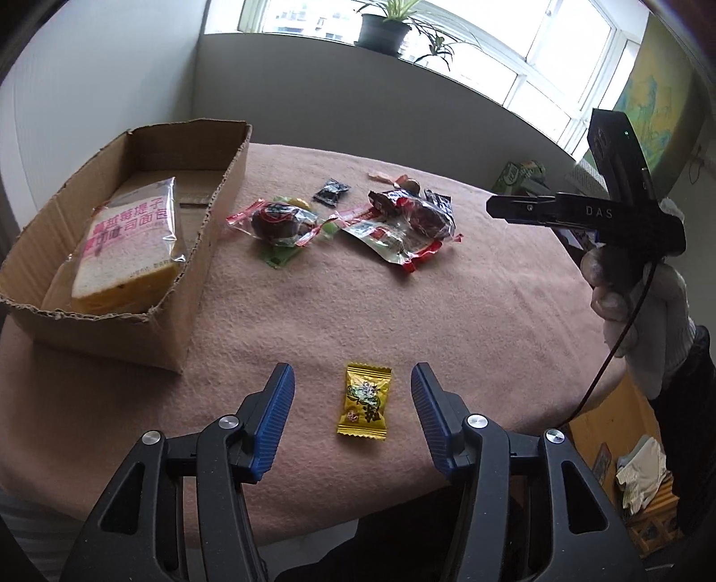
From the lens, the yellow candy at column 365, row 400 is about 15.1 centimeters away.
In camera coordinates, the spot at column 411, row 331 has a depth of 20.5 centimeters.
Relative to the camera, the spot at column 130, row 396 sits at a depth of 11.4 centimeters.
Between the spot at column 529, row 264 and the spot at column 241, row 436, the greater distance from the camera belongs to the spot at column 529, row 264.
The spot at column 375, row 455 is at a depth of 13.9 centimeters.
